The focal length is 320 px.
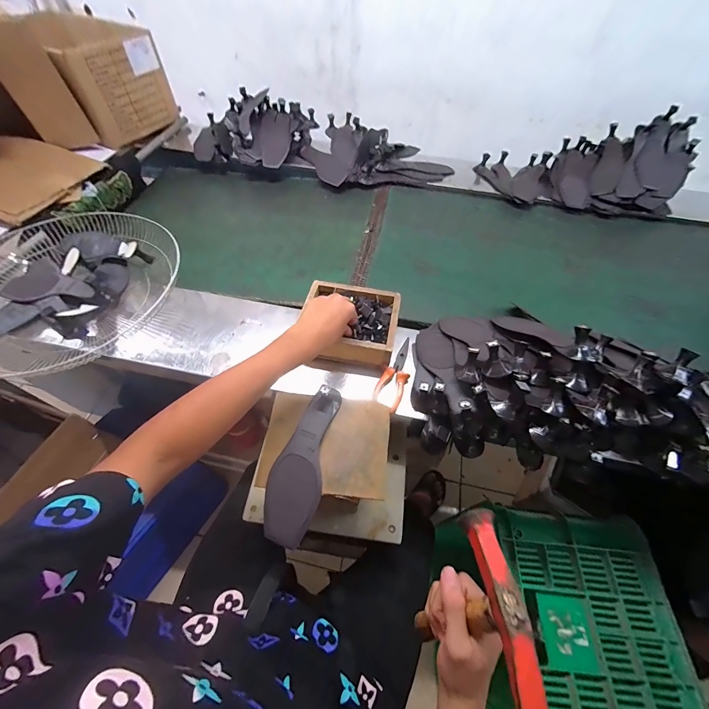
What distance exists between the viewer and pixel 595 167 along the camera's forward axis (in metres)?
0.94

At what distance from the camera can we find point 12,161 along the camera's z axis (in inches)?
36.43

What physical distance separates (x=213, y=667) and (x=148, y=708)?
15.2cm

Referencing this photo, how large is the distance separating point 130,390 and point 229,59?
5.812 ft

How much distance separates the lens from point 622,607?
586mm

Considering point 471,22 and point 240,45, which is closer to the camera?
point 471,22

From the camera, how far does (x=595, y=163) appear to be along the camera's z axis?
37.12 inches

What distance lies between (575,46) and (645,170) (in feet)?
3.60

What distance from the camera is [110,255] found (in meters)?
0.70

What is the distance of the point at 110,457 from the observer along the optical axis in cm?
33.9

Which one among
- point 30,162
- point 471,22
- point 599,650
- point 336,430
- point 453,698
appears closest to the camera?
point 453,698

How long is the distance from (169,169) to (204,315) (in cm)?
77.7

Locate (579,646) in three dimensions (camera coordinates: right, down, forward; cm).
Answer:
(39.4, 51.0, 55.1)

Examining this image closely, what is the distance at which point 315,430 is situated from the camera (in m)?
0.48

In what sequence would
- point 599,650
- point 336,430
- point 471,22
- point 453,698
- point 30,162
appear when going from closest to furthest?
point 453,698 < point 336,430 < point 599,650 < point 30,162 < point 471,22

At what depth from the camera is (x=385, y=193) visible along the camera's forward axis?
3.131 ft

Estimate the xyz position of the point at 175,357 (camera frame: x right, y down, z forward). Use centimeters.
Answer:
(-33.6, 0.5, 59.2)

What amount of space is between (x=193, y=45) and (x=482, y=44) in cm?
142.5

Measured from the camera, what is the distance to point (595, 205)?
0.91m

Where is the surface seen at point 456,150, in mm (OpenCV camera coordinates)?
(546, -1097, 1698)

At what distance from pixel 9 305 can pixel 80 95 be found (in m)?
0.66

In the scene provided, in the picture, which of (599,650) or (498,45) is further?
(498,45)

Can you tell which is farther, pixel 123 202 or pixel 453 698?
pixel 123 202
